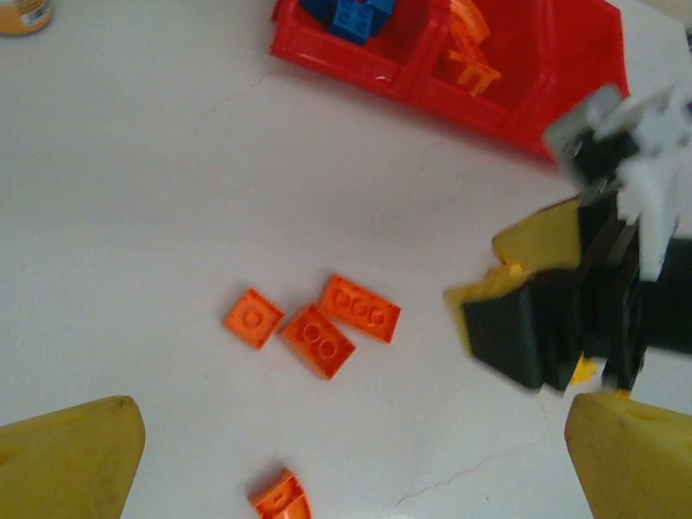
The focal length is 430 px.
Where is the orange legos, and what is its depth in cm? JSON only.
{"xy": [315, 325], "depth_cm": 30.3}
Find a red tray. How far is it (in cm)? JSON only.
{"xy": [357, 60], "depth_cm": 34.4}
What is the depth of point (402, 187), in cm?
38.5
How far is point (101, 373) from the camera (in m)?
0.258
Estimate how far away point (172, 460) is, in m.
0.264
